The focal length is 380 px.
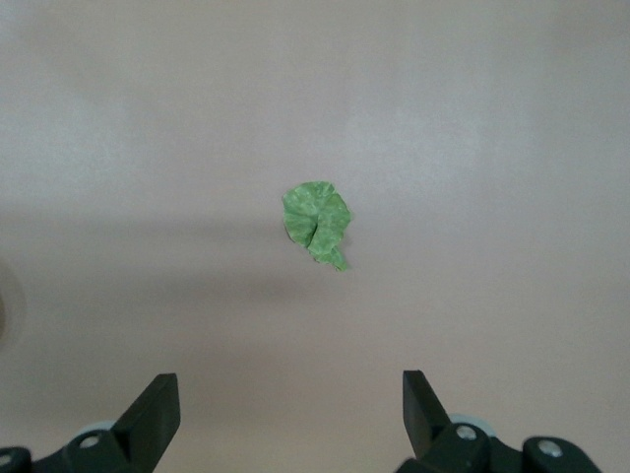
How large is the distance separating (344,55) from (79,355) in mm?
653

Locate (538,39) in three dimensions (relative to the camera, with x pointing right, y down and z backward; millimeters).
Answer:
(319, -285, -542)

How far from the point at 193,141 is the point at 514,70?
0.489 metres

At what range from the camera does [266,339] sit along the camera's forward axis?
62.5 centimetres

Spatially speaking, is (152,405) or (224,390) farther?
(224,390)

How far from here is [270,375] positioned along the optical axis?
63.3 centimetres

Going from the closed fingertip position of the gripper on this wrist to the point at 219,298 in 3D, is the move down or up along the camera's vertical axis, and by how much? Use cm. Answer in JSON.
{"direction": "down", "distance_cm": 3.8}

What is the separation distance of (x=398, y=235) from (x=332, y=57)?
0.929ft

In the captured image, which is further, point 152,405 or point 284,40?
point 284,40

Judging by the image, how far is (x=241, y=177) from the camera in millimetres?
591

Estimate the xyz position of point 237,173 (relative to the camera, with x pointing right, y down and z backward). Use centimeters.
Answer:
(-12.3, -9.9, -59.1)

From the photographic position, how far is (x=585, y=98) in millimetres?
549

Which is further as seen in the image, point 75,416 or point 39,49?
point 75,416

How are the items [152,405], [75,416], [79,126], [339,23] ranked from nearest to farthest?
[152,405]
[339,23]
[79,126]
[75,416]

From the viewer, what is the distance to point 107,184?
0.603 m

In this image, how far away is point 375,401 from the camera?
2.068 ft

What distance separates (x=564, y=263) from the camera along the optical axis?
1.914 ft

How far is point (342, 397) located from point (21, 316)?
0.560m

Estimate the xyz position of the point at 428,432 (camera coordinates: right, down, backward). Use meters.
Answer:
(0.034, 0.058, -0.114)

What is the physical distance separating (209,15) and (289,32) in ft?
0.404

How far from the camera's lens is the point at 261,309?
24.35 inches

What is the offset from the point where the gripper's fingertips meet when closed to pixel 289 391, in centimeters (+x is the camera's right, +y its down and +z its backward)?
(-3.5, 19.7, -47.1)

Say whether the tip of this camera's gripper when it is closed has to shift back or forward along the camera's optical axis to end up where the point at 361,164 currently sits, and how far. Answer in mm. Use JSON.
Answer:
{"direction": "forward", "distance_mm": 416}

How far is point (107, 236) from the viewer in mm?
615

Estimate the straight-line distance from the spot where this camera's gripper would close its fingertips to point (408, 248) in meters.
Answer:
0.458

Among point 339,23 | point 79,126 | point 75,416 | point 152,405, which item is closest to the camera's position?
point 152,405

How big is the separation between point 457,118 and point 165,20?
0.459 meters
